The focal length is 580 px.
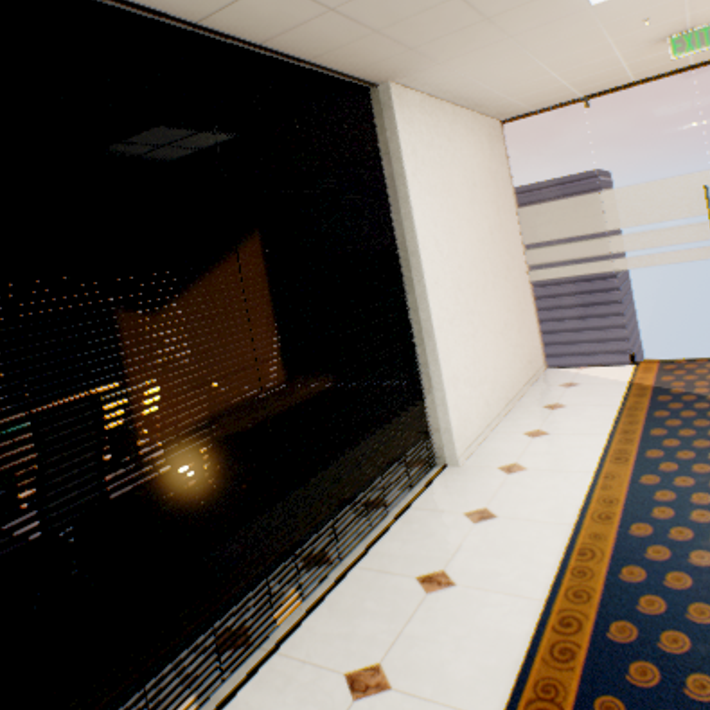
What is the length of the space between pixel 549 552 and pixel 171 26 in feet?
10.9

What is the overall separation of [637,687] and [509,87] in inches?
180

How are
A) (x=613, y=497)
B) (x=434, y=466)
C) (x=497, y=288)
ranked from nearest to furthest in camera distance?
(x=613, y=497) → (x=434, y=466) → (x=497, y=288)

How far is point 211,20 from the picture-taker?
8.39 feet

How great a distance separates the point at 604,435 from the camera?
16.0 ft

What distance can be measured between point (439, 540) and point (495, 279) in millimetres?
3097

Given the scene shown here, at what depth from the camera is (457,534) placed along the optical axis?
12.1 feet

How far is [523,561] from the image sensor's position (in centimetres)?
332

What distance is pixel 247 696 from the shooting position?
262 centimetres

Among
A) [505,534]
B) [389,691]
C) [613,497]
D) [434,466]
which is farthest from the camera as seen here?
[434,466]

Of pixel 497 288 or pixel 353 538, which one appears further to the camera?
pixel 497 288

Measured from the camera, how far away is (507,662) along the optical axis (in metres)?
2.63

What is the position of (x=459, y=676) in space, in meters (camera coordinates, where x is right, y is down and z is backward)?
(0.39, 1.25, -2.58)

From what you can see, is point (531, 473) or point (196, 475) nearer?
point (196, 475)

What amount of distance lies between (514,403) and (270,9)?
453 centimetres

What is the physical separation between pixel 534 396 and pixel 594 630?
143 inches

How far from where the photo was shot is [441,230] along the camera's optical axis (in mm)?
4833

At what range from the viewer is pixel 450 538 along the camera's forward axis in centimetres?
366

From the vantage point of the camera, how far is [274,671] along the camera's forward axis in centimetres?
275

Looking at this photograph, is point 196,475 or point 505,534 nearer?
point 196,475

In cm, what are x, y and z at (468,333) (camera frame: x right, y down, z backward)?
(96, -23, -515)

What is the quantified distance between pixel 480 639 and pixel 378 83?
3597 mm

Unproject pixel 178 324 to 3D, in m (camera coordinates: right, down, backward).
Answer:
(-0.80, -0.15, -2.52)
